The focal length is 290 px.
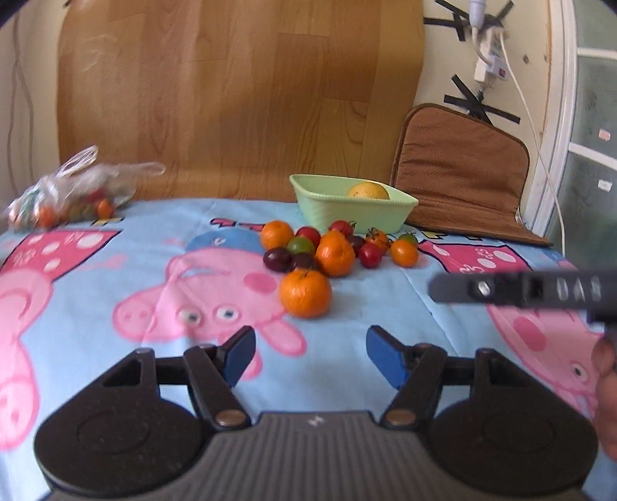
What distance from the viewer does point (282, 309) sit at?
0.234 metres

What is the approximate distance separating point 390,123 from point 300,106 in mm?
180

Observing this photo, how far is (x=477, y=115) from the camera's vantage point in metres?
0.498

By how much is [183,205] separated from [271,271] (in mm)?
252

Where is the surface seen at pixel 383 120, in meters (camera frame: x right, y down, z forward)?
(0.133, -0.280, 0.497)

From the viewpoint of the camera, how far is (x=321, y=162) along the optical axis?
535 millimetres

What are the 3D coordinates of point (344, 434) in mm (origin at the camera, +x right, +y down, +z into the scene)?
(6, 35, 52)

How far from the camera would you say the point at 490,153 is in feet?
1.737

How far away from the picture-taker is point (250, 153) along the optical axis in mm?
507

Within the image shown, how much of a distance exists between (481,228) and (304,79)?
42.2 centimetres

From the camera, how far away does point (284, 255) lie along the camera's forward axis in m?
0.276

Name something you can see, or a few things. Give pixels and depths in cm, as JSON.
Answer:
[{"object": "basket", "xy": [349, 212], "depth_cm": 37.0}, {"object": "light-blue cloth", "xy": [96, 278], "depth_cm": 23.3}, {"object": "yellow-orange fruit", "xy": [368, 191], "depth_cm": 38.6}, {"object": "cushion", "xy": [459, 177], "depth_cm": 55.3}]

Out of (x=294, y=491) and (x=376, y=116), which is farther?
(x=376, y=116)

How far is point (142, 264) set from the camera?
266mm

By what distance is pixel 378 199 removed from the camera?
14.40 inches

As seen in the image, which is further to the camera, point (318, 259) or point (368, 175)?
point (368, 175)

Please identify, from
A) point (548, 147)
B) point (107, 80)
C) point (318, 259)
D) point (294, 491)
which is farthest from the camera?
point (548, 147)

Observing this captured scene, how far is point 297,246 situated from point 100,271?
0.708ft
